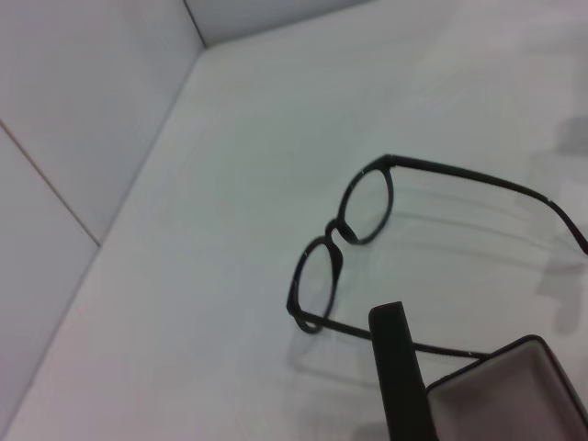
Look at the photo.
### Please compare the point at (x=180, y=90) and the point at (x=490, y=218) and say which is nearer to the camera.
The point at (x=490, y=218).

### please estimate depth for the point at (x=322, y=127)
It's about 54 centimeters away.

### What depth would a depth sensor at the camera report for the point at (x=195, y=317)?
It's about 41 centimeters away.

